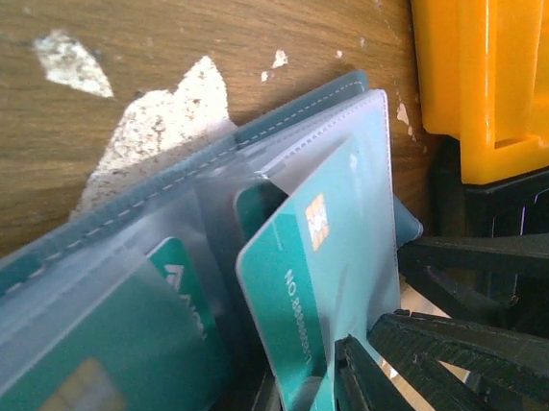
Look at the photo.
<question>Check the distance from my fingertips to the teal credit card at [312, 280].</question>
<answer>I estimate 1.0 inches.</answer>
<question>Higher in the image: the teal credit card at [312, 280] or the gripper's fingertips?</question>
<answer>In the image, the teal credit card at [312, 280] appears higher than the gripper's fingertips.</answer>
